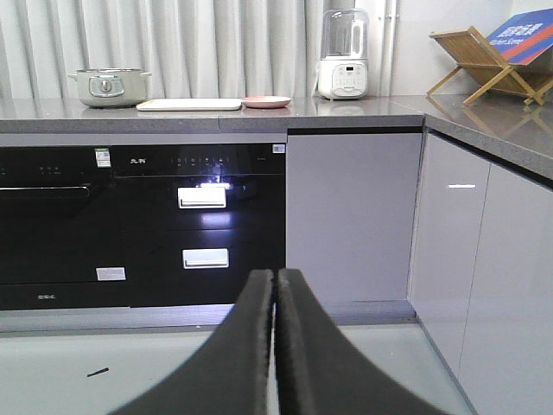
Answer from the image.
From the viewpoint of this photo, the spot at pixel x=467, y=346 is 1.2 m away.
The estimated depth of the cream-white rectangular tray at x=188, y=105 from the camera is 1.7 m.
The scene depth at the grey stone worktop at x=346, y=109 is 1.6 m.
The direct distance between the spot at pixel x=467, y=346 and the cream-white rectangular tray at x=188, y=105 works out to 1.3 m.
From the grey stone worktop at x=346, y=109 to the pale green lidded pot at x=108, y=86 it is 0.9 m.
